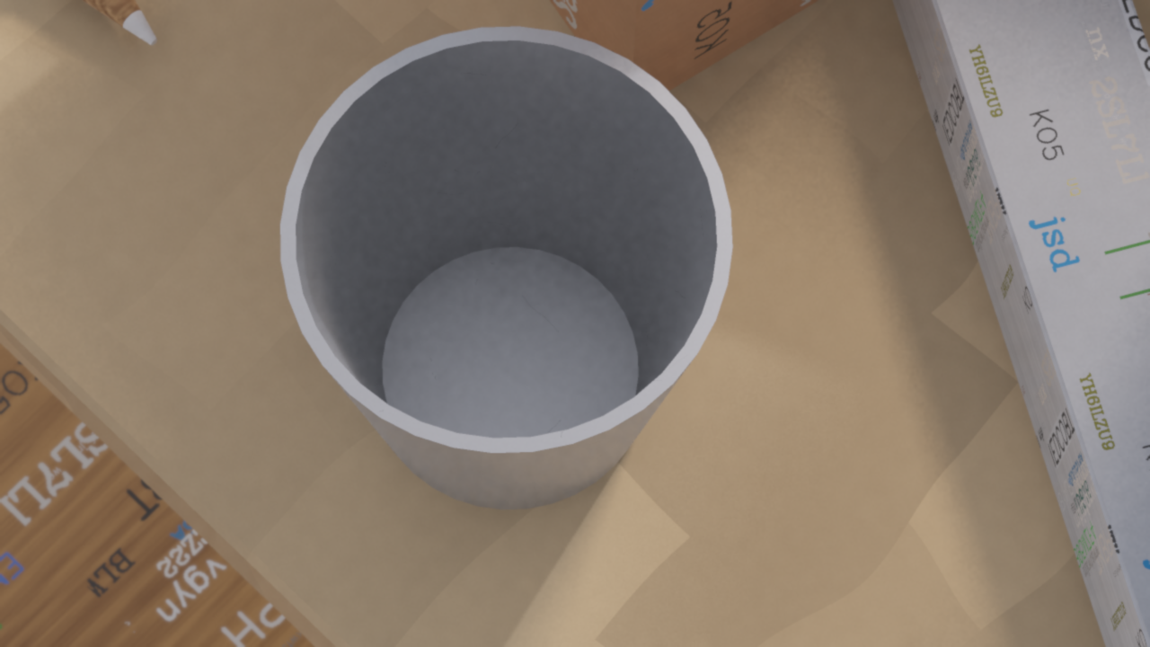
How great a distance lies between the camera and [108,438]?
2.638 ft

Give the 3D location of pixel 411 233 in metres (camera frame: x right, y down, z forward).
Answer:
(-0.035, -0.019, 0.774)

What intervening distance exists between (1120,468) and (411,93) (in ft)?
0.55

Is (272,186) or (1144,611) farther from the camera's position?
(272,186)

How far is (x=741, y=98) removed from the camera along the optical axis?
32.03 inches

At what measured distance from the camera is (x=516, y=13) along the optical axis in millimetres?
820

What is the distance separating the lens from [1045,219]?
2.502 ft

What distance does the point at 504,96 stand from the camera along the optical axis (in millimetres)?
739

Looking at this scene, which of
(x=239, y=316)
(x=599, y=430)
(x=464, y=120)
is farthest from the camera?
(x=239, y=316)

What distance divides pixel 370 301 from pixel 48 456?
0.95 metres

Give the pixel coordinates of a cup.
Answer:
(507, 257)

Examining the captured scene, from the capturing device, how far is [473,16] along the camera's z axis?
81.9cm

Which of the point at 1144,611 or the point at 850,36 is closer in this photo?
the point at 1144,611

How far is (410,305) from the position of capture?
2.603 ft

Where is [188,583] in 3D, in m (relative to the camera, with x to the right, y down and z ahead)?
(-0.180, 0.121, 1.680)

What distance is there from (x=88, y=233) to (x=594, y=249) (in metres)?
0.11

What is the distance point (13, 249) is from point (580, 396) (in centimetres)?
13.1

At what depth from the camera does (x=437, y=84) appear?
2.394 ft
